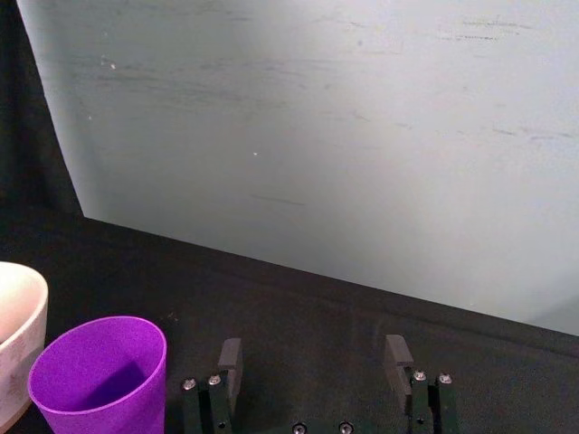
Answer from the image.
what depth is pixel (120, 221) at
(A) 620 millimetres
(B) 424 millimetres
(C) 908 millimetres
C
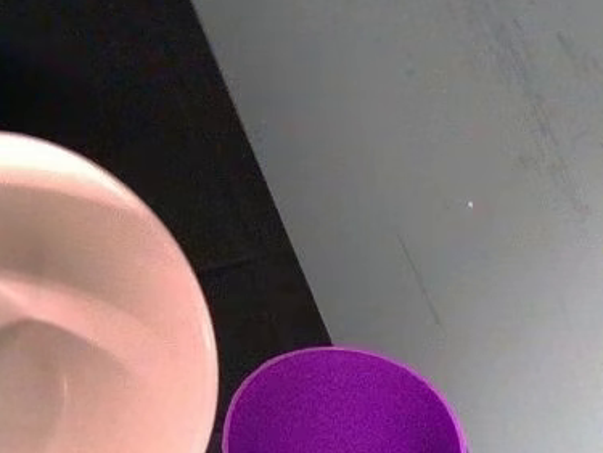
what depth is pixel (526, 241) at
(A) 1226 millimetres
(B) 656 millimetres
B
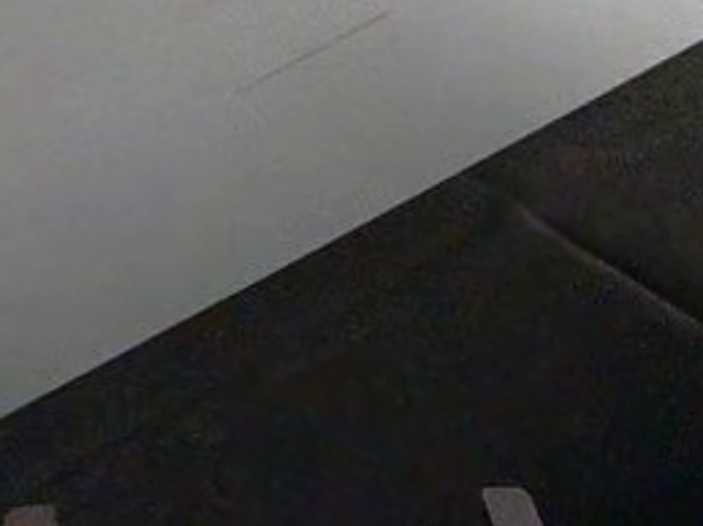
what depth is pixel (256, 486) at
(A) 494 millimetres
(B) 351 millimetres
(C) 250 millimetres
B
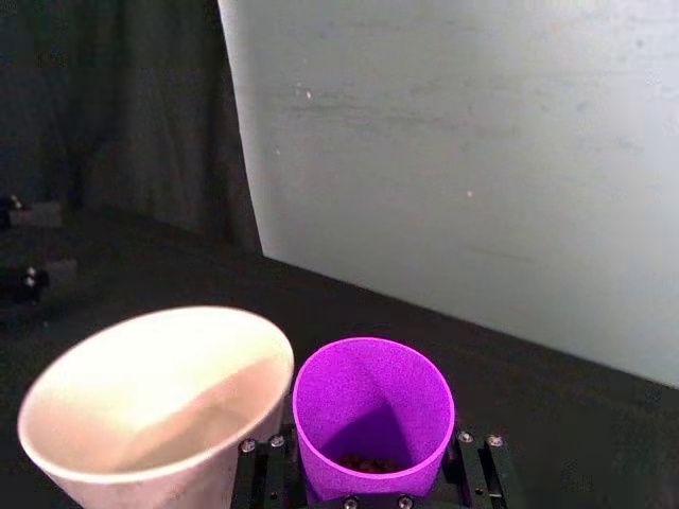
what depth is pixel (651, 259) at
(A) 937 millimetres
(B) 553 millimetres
B
